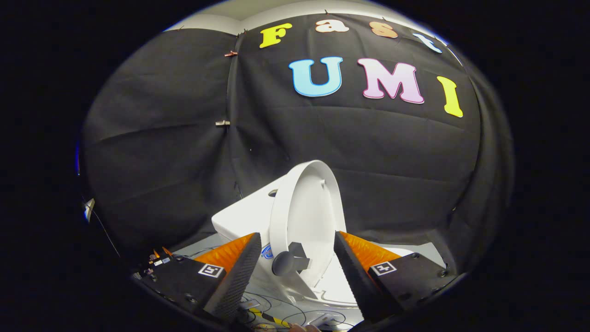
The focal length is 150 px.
pixel (341, 71)-pixel (215, 268) closer to camera = pixel (215, 268)
further back: pixel (311, 91) or pixel (204, 192) = pixel (204, 192)
estimated depth of pixel (336, 164) (cm) = 82.9
viewer distance to pixel (195, 222) (cm) = 90.7
viewer distance to pixel (366, 234) (cm) = 91.2
